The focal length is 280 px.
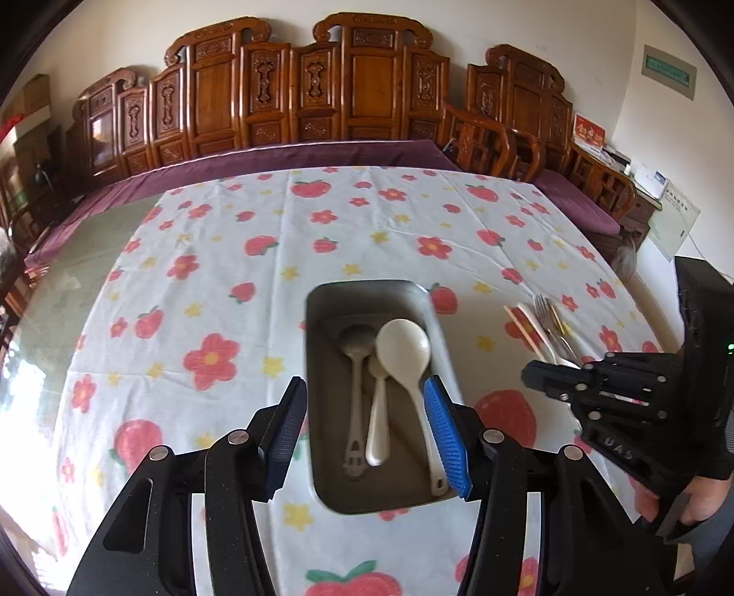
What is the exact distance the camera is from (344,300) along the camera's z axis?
0.30m

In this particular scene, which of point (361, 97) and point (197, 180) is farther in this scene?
point (361, 97)

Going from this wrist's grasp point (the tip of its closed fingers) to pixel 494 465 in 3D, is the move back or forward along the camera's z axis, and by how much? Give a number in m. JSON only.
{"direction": "back", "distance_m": 0.063}

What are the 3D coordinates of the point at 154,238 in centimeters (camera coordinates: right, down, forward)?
(-39.8, -13.9, 40.7)

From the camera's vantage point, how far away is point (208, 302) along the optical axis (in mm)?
320

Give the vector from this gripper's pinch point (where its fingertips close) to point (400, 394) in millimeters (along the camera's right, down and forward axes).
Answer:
(33, 45, 134)

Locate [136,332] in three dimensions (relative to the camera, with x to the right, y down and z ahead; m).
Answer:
(-0.304, 0.026, 0.281)

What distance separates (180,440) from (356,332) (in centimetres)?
21.9

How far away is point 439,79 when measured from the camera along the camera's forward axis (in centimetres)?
91.8

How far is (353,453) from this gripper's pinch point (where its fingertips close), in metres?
0.13

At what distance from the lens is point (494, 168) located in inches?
29.06

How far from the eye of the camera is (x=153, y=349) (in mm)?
270

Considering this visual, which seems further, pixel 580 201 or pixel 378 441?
pixel 580 201

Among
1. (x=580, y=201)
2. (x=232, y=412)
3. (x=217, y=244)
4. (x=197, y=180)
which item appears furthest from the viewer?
(x=580, y=201)

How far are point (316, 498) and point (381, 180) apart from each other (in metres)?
0.57

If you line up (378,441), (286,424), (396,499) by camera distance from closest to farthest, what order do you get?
(286,424) → (378,441) → (396,499)

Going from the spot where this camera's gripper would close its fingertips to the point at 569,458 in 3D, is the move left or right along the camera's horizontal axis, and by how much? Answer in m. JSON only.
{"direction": "right", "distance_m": 0.063}

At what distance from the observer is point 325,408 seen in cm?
25.0

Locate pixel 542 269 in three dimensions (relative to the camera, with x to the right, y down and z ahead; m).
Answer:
(0.300, -0.073, 0.411)

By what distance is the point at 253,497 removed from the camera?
0.214ft

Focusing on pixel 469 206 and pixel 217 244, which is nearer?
pixel 217 244

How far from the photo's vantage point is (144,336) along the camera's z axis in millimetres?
279

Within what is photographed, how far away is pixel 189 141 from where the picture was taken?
0.93 m

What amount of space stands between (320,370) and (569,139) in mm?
1801

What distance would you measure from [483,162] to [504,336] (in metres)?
0.77

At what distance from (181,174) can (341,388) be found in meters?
1.11

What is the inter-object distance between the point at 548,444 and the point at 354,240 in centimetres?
37.3
